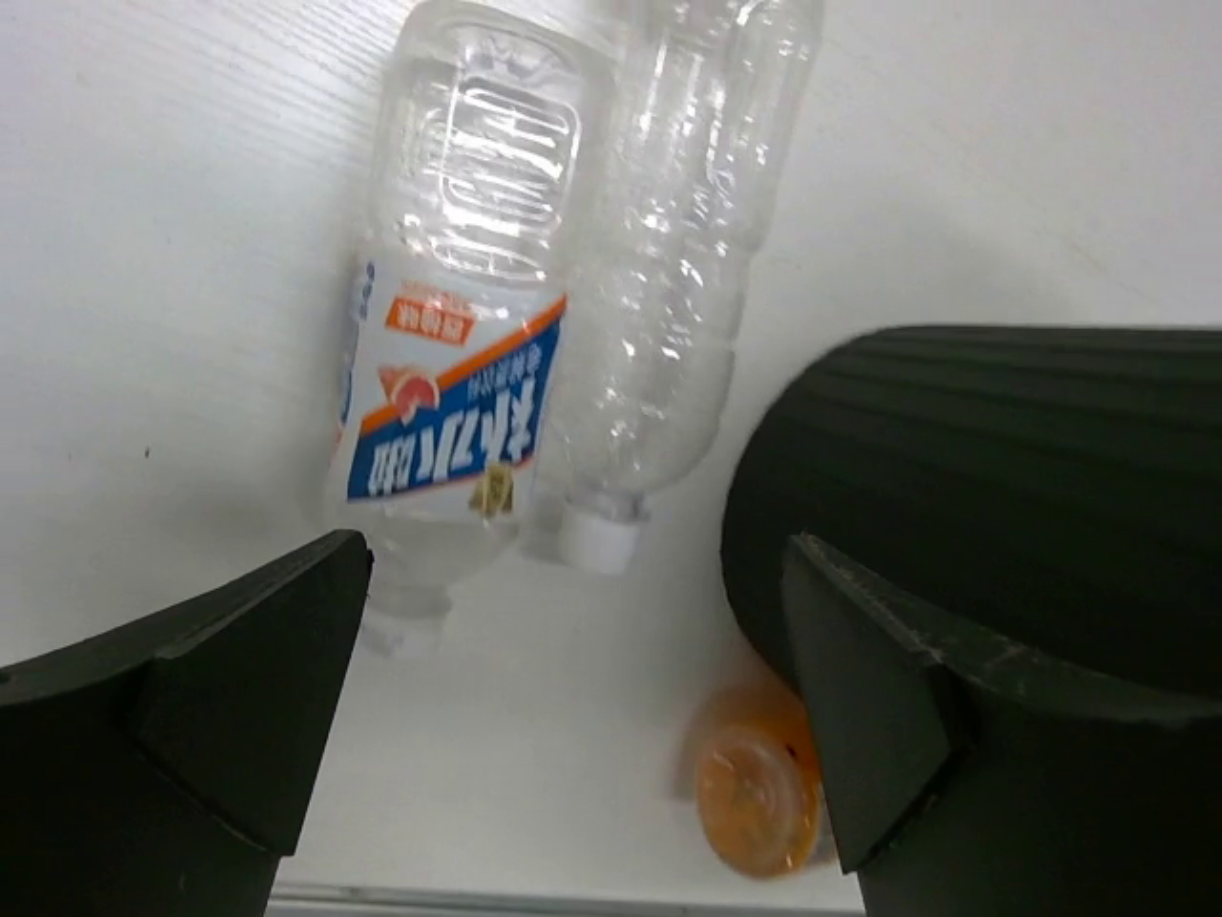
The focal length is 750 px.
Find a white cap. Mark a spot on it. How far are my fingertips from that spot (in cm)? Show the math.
Where the fingertips would meet: pixel (569, 550), depth ≈ 14.9 cm
White cap: pixel (596, 543), depth ≈ 26.6 cm
Ahead = object depth - fingertip depth = 26.6 - 14.9 = 11.7 cm
Right of the fingertips ≈ 0.5 cm
Down from the fingertips ≈ 1.1 cm
Total distance = √(ahead² + right² + down²) = √(11.7² + 0.5² + 1.1²) = 11.8 cm
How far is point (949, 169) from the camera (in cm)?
32.7
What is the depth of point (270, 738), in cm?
10.9
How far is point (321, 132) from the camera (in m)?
0.24
